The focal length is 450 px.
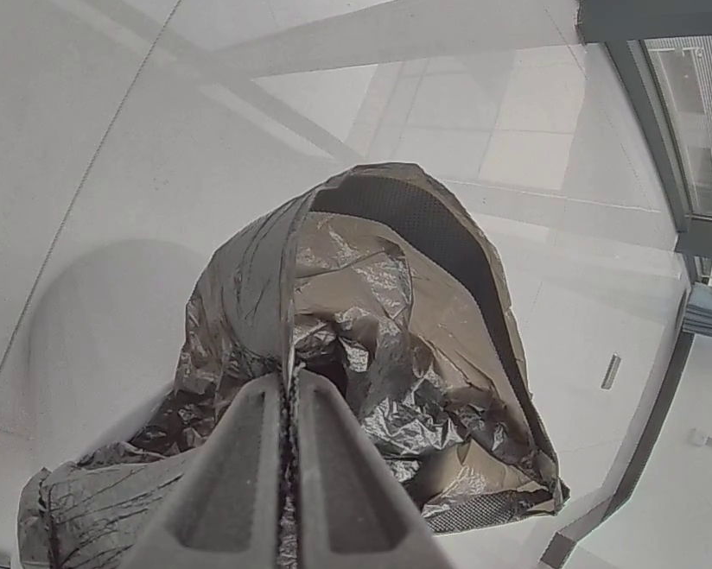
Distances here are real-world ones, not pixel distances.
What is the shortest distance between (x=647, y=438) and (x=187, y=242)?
134.66 inches

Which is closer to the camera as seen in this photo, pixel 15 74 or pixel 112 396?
pixel 15 74

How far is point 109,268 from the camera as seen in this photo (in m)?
0.33

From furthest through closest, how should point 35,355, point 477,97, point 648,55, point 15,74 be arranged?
point 648,55 > point 477,97 > point 35,355 > point 15,74

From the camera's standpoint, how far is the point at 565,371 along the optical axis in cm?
115.3

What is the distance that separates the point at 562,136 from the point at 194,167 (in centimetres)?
72.9

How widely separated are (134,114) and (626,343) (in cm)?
181.9

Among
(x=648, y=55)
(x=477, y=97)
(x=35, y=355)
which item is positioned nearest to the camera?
(x=35, y=355)

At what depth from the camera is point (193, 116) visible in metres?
0.33

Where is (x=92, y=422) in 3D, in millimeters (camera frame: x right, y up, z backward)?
(-231, -139, -371)

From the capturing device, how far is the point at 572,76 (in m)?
0.79

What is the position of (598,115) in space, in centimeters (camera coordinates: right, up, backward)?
(56.4, 34.7, -92.1)

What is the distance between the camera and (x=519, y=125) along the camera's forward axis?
68.7cm

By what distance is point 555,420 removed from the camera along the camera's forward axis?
1227mm

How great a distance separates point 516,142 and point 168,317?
0.59 metres

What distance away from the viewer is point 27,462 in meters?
0.34

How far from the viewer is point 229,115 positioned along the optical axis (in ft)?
1.17

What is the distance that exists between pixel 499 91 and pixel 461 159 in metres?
0.14

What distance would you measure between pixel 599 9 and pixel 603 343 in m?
0.99

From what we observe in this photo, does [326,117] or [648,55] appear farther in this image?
[648,55]

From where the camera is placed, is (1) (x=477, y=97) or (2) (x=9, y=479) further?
(1) (x=477, y=97)

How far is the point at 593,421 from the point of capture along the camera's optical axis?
1.59m

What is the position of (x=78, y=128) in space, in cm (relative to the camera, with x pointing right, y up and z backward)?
(-20.5, 10.7, -27.4)
